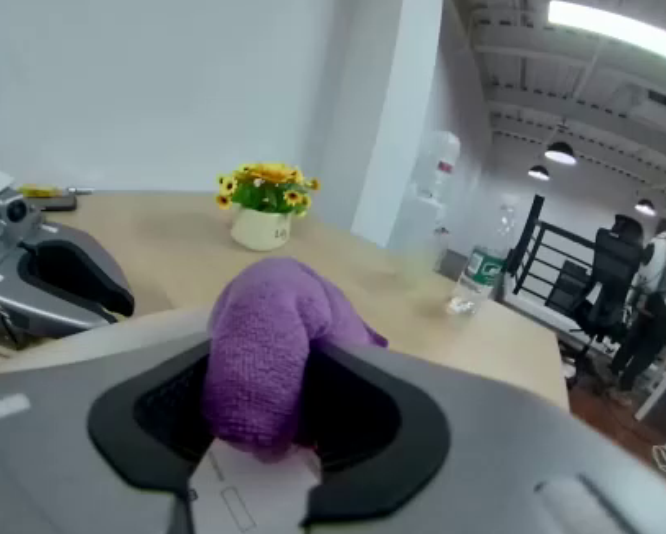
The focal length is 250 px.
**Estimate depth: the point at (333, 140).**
107.6 centimetres.

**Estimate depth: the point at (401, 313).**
42.4 centimetres.

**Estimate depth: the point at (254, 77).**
67.4 centimetres.

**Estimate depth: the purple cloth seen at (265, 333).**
8.1 centimetres.

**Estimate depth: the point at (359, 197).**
109.0 centimetres.

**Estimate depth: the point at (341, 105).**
101.1 centimetres.

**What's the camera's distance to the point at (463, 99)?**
265.8 centimetres.

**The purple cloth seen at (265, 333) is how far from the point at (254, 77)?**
93.4 centimetres.

